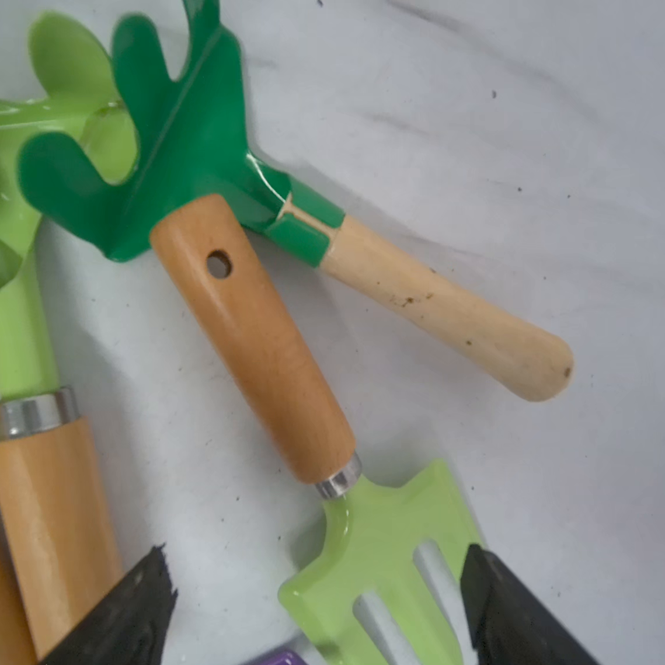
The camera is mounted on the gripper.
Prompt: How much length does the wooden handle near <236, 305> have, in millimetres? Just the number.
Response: 79

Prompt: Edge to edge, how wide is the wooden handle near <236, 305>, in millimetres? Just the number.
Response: 21

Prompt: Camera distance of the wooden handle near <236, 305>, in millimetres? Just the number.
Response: 103

